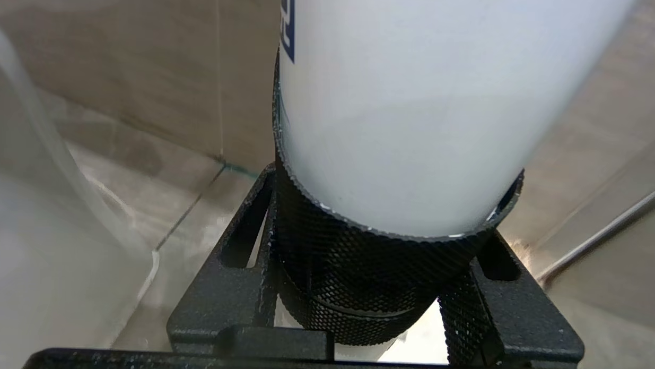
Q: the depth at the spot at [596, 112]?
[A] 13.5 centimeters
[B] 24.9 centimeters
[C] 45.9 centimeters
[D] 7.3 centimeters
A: B
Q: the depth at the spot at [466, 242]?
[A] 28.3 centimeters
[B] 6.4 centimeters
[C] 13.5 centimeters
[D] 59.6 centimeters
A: B
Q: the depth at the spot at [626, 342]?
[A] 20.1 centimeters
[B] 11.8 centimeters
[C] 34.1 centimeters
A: C
